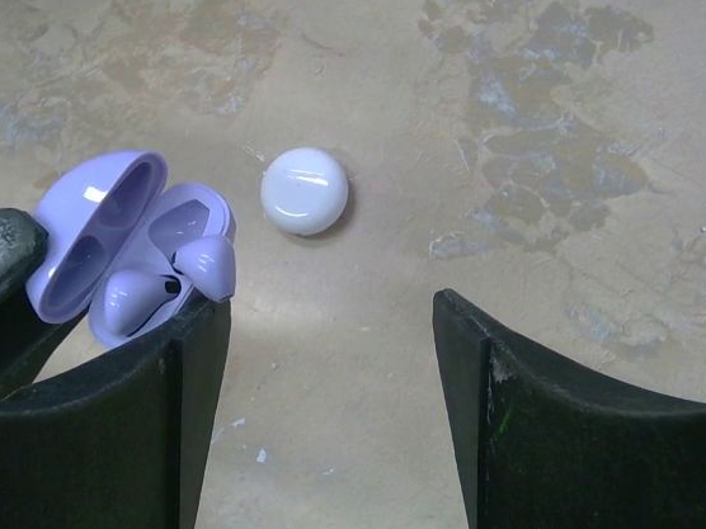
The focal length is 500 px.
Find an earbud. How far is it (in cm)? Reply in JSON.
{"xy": [206, 260], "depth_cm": 11.5}
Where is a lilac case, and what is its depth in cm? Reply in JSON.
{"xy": [107, 218], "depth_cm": 12.0}
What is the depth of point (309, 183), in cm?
27.0
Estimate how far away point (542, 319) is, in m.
0.250
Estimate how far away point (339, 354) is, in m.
0.269
